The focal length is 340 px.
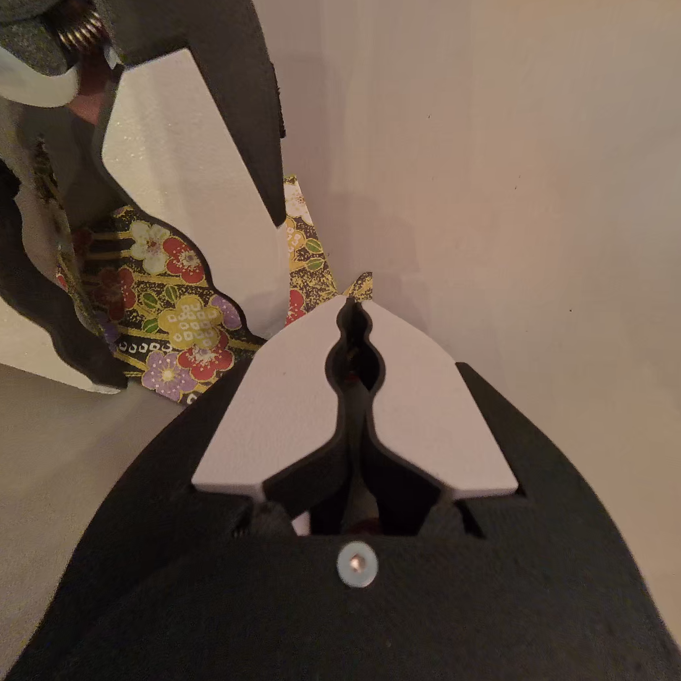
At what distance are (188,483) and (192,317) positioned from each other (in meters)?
0.09

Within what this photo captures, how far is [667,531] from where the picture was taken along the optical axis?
141 millimetres

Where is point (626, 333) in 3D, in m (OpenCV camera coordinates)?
(0.134, -0.004, 0.151)

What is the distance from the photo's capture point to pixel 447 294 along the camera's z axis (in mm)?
149

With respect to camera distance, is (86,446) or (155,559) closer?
(155,559)

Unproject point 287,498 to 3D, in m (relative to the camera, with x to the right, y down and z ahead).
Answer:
(-0.010, 0.031, 0.068)

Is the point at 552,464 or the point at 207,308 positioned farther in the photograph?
the point at 207,308

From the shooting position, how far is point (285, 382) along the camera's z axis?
0.09m

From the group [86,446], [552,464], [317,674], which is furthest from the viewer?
[86,446]

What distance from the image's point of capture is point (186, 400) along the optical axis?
0.14m

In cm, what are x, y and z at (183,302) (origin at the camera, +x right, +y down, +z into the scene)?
(-6.3, -1.6, 14.0)

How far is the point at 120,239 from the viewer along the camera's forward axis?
0.467 ft

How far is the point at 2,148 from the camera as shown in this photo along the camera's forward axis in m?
0.14

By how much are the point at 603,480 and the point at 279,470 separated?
15.1cm

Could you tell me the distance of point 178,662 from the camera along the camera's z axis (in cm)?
4.2

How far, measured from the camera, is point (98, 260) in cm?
14.2

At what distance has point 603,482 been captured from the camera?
0.14 m

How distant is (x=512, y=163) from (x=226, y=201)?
0.478 feet

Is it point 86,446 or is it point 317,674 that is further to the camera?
point 86,446

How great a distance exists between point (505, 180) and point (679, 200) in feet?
0.30

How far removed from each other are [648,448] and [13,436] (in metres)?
0.26

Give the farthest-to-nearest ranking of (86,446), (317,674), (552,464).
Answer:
(86,446) → (552,464) → (317,674)
